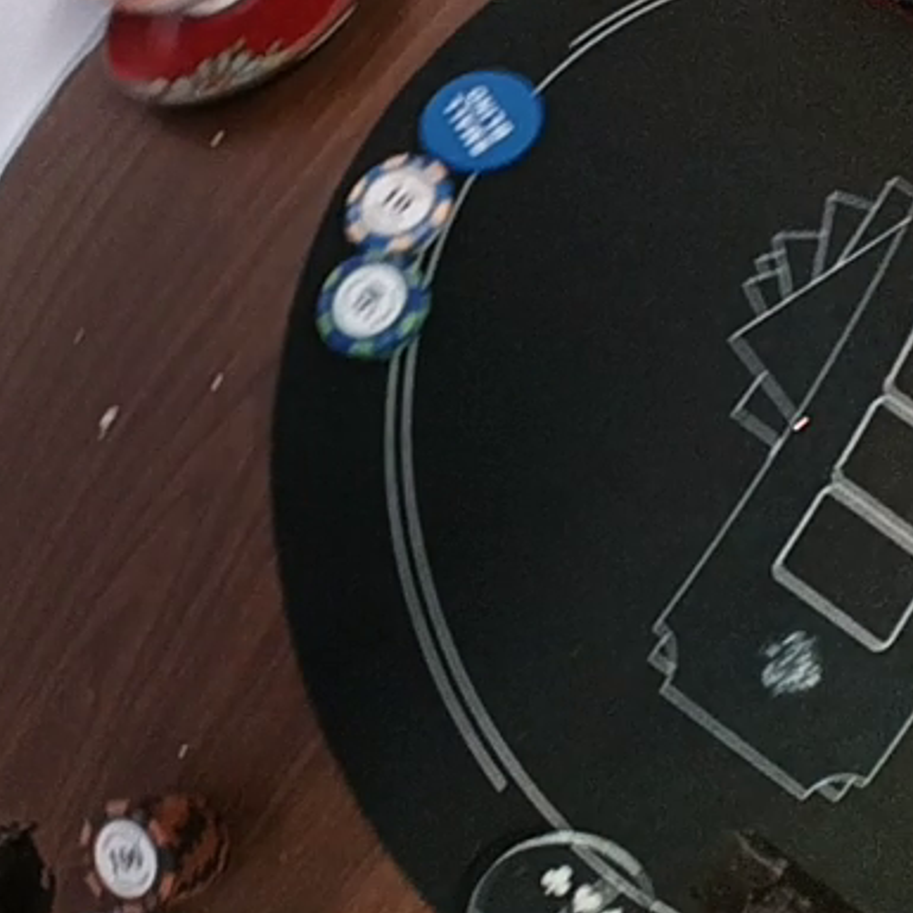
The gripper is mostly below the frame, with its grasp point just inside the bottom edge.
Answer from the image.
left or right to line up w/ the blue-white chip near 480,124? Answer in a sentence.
The lateral correction needed for the blue-white chip near 480,124 is to the right.
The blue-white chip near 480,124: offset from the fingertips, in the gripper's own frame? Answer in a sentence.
Shift 4.2 cm to the right, 9.2 cm up and 25.7 cm forward.
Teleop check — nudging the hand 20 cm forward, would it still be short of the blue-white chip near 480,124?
yep
